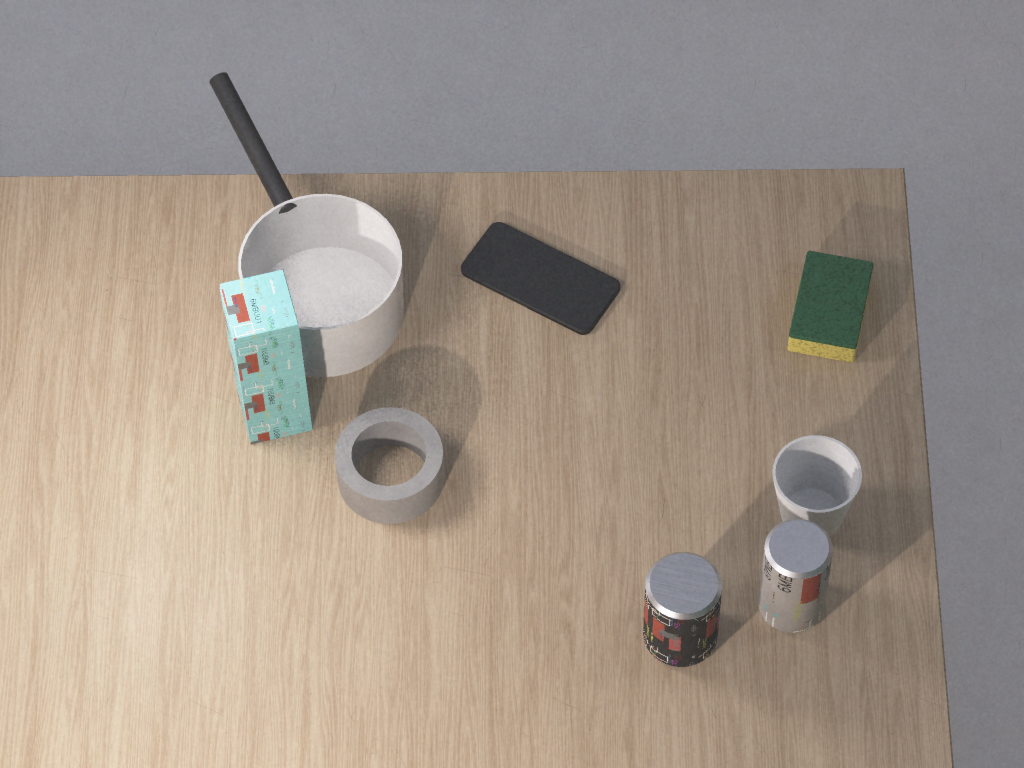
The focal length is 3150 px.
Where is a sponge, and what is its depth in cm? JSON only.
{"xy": [830, 306], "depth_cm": 329.8}
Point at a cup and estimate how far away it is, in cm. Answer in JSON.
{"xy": [816, 480], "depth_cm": 320.6}
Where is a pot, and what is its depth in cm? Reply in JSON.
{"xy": [322, 260], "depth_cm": 337.2}
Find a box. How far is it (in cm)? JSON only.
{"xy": [266, 356], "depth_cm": 312.6}
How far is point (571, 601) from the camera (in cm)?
315.6
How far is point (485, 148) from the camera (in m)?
4.257
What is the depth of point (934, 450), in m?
3.998
